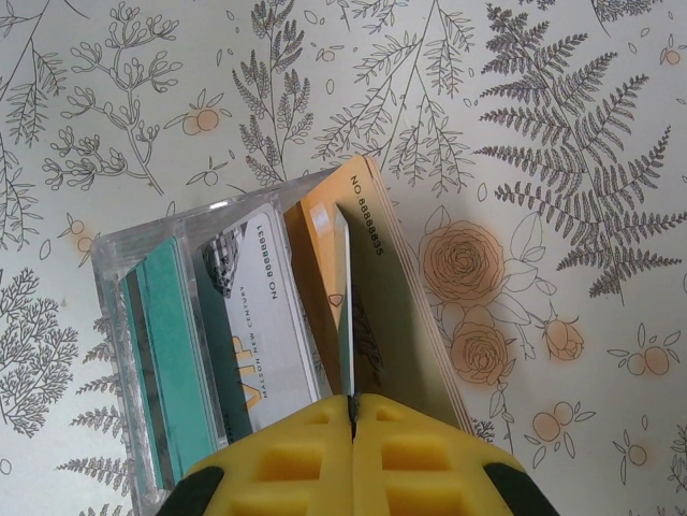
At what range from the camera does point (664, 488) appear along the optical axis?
182mm

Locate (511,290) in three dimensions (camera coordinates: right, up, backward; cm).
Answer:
(7.6, -1.5, -19.3)

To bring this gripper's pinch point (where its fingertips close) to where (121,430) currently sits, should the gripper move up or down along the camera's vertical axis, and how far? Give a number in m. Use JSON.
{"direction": "down", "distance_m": 0.037}

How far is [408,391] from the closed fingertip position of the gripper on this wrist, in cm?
3.5

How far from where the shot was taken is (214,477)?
0.061 metres

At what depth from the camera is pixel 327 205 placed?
0.452ft

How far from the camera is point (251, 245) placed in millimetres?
139

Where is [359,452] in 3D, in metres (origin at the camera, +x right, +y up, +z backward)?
(0.002, -0.031, -0.067)

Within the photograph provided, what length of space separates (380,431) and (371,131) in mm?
158

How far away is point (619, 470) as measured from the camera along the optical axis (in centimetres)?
18.2

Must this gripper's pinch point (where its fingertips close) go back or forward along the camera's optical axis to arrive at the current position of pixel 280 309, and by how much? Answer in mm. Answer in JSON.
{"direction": "forward", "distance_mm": 38}

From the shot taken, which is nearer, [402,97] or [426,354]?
[426,354]

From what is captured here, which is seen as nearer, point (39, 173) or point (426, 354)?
point (426, 354)

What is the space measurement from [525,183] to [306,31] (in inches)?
5.20

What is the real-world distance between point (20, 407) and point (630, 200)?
11.52 inches

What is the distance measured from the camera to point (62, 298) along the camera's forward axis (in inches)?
7.21

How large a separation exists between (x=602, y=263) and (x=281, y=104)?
171 millimetres

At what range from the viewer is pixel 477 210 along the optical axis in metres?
0.198

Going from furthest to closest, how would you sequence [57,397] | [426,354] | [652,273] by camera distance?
[652,273]
[57,397]
[426,354]

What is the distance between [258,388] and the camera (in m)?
0.141

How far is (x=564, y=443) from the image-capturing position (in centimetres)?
18.3

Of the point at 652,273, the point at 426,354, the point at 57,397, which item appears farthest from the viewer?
the point at 652,273

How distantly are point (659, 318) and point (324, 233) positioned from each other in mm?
167

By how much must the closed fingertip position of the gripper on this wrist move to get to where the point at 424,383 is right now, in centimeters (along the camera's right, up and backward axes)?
(2.1, 0.0, -2.6)

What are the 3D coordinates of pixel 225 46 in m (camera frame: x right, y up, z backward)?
(-0.060, 0.104, -0.206)

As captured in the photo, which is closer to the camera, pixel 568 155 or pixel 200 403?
pixel 200 403

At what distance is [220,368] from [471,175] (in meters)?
0.141
